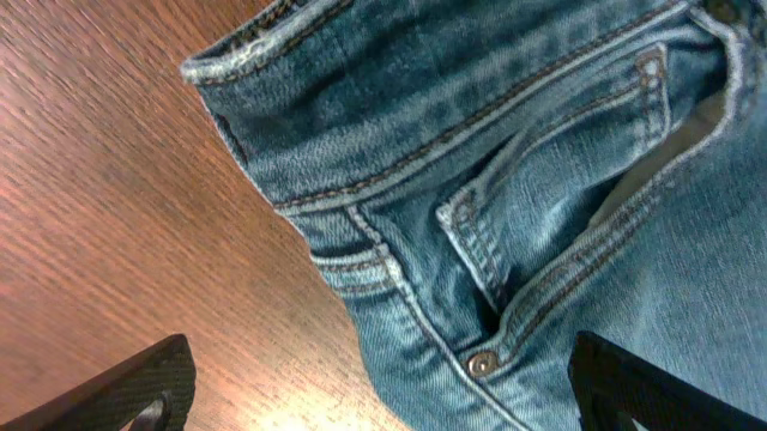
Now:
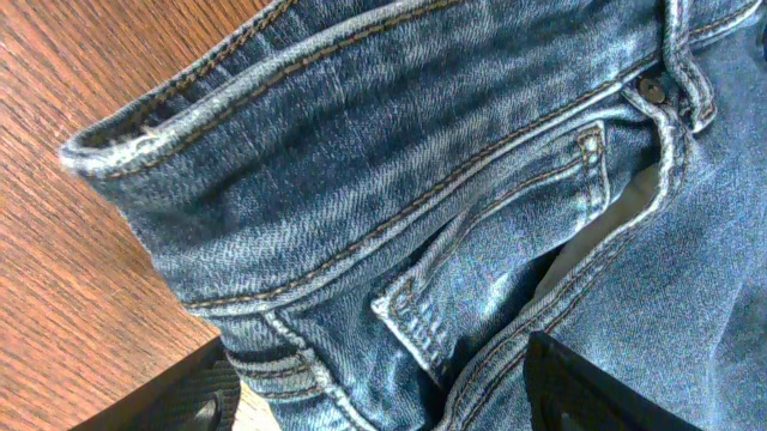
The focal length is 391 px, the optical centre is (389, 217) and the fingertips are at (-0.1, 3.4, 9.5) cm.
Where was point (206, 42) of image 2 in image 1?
out of view
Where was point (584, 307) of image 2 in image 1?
[639, 238]
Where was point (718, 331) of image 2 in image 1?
out of view
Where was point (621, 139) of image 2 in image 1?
[684, 62]
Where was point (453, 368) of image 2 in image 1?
[507, 293]
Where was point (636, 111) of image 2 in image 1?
[702, 32]
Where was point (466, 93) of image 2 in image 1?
[526, 12]
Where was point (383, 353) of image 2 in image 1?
[444, 264]
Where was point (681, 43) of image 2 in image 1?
out of view
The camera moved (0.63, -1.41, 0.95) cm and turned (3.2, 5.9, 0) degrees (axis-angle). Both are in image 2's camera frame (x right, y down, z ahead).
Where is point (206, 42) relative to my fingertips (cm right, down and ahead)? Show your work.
In image 1: out of view, so can't triangulate
Depth ≈ 9.8 cm
Right of the camera = (x - centre x) * depth / focal length = (206 - 389) * 9.8 / 391 = -4.6 cm
Down from the camera = (y - centre y) * depth / focal length = (42 - 217) * 9.8 / 391 = -4.4 cm
From the fingertips = (right, down, depth) - fingertips = (-4.6, -4.4, 9.8) - (-0.1, 3.4, 9.5) = (-4.5, -7.8, 0.3) cm
Is that point where the fingertips would close? no
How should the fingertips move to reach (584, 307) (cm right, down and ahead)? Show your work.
In image 1: (639, 238)
Lens distortion: small
With the camera's turn undone = (639, 238) rotated by (-3.2, -5.9, 0) degrees = (587, 258)
Disparity in y = 258 - 307 = -49 px
Pixels from centre = 258 - 217 = 41 px
Depth = (focal length * move down - pixels from centre * move ahead) / disparity = (391 * (-1.41) - 41 * 0.95) / (-49) = (-551.31 - 38.95) / (-49) = -590.26 / (-49) = 12.0 cm
Right of the camera = (x - centre x) * depth / focal length = (584 - 389) * 12.0 / 391 = 6.0 cm
Down from the camera = (y - centre y) * depth / focal length = (307 - 217) * 12.0 / 391 = 2.8 cm
From the fingertips = (right, down, depth) - fingertips = (6.0, 2.8, 12.0) - (-0.1, 3.4, 9.5) = (6.1, -0.6, 2.5) cm
Is that point where the fingertips would close? no
